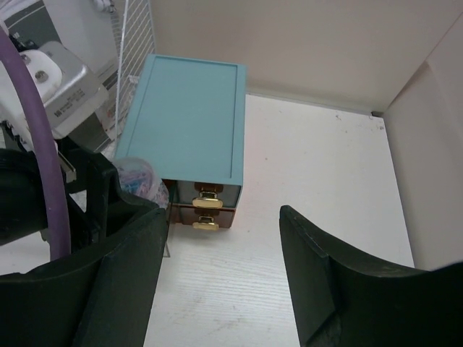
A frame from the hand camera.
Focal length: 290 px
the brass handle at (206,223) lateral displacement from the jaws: 33 millimetres left.
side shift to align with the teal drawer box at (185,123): 59 millimetres left.
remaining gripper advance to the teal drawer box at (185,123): 229 millimetres.
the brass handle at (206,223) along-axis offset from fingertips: 138 millimetres.
